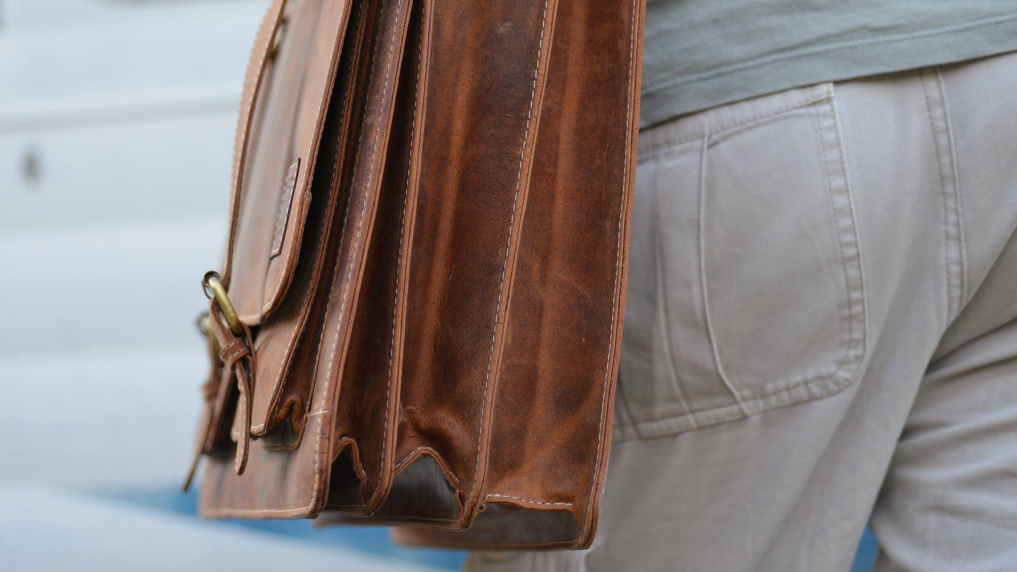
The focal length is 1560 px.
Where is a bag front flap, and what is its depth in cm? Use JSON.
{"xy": [297, 90], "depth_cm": 63.8}
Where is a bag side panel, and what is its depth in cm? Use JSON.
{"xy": [575, 210], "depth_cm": 58.0}
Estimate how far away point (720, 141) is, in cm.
60.1
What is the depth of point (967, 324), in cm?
62.0
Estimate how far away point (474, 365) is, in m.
0.551
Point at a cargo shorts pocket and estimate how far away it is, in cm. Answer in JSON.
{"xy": [740, 265], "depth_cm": 59.7}
